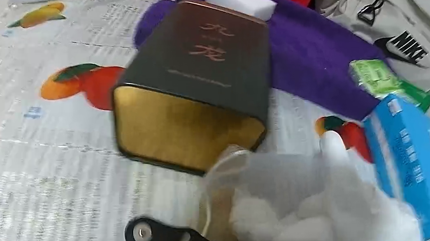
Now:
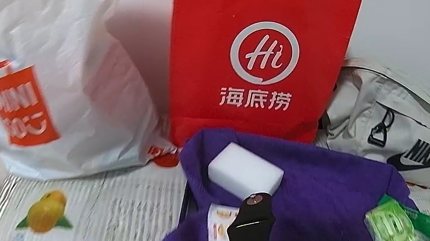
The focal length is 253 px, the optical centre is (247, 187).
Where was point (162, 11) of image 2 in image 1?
out of view
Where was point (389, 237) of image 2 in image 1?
[374, 82]
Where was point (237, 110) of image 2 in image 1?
out of view
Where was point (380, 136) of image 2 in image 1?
[369, 16]
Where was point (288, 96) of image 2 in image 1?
out of view
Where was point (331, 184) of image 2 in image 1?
[318, 40]
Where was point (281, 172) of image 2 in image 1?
[274, 4]
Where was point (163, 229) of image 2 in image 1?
hidden
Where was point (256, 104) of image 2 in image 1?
out of view
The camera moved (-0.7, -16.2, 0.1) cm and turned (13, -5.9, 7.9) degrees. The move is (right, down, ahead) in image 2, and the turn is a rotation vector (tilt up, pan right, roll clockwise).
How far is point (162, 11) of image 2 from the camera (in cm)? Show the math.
Same point in image 1: out of view, so can't triangulate
Depth by eye ≈ 29.6 cm
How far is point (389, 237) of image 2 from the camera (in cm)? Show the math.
Same point in image 1: (374, 82)
Lens distortion: too large to triangulate
Depth by eye ≈ 28.8 cm
